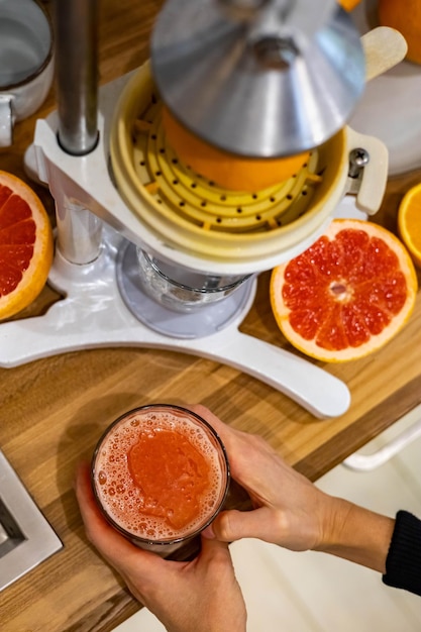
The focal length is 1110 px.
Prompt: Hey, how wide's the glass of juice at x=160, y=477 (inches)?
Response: 3.4 in.

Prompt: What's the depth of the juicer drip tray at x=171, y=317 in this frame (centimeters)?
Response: 77.7 cm.

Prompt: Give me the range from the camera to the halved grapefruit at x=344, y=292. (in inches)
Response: 31.3 in.

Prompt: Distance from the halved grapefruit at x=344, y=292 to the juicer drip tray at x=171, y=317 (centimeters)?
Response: 12.7 cm.

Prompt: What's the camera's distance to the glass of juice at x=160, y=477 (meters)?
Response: 0.713 m.

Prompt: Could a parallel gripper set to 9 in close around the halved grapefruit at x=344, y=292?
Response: Yes.

